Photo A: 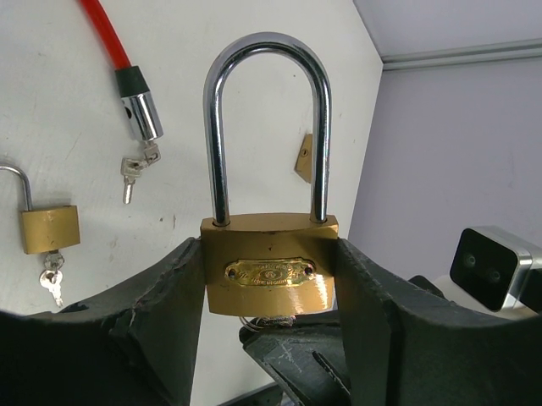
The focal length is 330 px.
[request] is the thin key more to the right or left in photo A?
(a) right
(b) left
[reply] (b) left
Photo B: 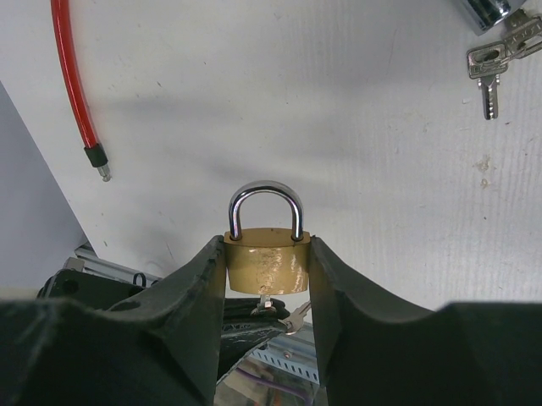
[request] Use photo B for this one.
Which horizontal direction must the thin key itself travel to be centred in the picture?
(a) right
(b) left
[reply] (b) left
